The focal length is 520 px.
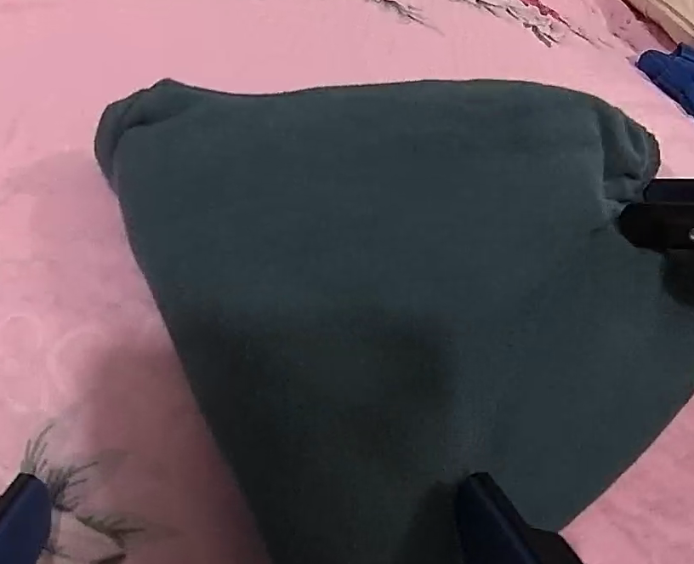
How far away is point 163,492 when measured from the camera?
11.4 cm

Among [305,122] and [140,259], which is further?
[305,122]

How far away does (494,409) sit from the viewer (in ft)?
0.439

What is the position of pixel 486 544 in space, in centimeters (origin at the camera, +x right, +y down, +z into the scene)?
(3.2, 5.3, 9.8)

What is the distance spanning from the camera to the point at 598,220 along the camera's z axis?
190mm

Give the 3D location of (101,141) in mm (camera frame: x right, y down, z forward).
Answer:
(-82, -50, 162)

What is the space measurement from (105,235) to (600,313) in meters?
0.173

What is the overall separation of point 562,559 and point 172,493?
0.090 metres

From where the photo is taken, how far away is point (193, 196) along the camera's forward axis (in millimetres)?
146

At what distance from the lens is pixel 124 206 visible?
0.147 meters

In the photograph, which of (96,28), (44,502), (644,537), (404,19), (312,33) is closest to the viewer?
(44,502)

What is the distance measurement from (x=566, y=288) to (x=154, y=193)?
5.33 inches

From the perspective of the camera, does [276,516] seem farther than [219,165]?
No

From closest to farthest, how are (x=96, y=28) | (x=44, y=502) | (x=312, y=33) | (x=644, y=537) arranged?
1. (x=44, y=502)
2. (x=644, y=537)
3. (x=96, y=28)
4. (x=312, y=33)

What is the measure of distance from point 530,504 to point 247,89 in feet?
0.697

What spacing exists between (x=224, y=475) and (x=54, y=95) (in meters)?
0.197

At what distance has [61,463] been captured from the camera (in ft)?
0.368

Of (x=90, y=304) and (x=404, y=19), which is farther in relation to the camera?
(x=404, y=19)

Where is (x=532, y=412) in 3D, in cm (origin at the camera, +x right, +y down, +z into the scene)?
(5.4, 3.5, 13.9)

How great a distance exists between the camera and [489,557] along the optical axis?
0.312ft

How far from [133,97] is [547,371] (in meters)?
0.162

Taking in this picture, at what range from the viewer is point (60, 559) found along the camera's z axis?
0.311 feet

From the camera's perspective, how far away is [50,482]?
0.108 meters
